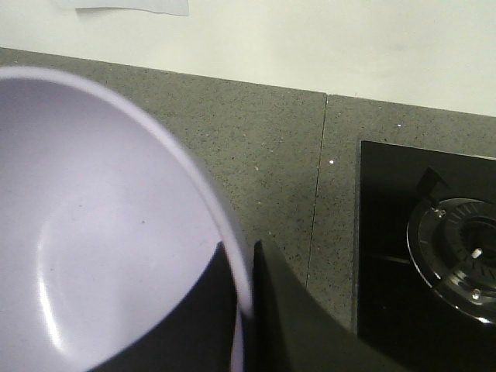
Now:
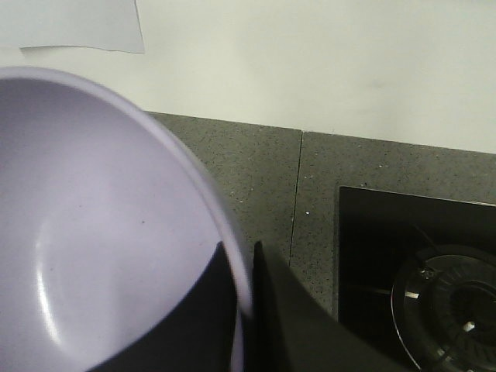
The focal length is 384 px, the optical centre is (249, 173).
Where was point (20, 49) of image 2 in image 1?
[76, 10]
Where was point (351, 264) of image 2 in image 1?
[371, 203]
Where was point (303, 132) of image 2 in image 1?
[328, 94]
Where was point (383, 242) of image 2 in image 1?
[400, 187]
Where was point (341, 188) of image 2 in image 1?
[362, 142]
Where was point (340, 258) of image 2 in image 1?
[361, 198]
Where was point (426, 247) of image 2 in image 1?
[439, 192]
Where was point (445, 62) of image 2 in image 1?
[462, 26]
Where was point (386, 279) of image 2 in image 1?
[402, 216]
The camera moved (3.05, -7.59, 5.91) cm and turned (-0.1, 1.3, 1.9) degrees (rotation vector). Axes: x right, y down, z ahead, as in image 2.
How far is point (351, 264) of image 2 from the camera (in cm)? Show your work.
In image 1: (371, 203)
Lens distortion: small
With the camera's turn undone = (371, 203) rotated by (0.1, -1.3, -1.9) degrees = (362, 198)
Disparity in y = 198 - 264 = -66 px
Pixels from centre = 198 - 173 = 25 px
Depth = (focal length × move down - pixels from centre × move ahead) / disparity = (384 × (-7.59) - 25 × 5.91) / (-66) = (-2914.56 - 147.75) / (-66) = -3062.31 / (-66) = 46.4 cm
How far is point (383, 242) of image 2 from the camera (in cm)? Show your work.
In image 1: (400, 187)
Lens distortion: small
With the camera's turn undone = (400, 187) rotated by (0.1, -1.3, -1.9) degrees = (390, 181)
Disparity in y = 181 - 242 = -61 px
Pixels from centre = 181 - 173 = 8 px
Depth = (focal length × move down - pixels from centre × move ahead) / disparity = (384 × (-7.59) - 8 × 5.91) / (-61) = (-2914.56 - 47.28) / (-61) = -2961.84 / (-61) = 48.6 cm
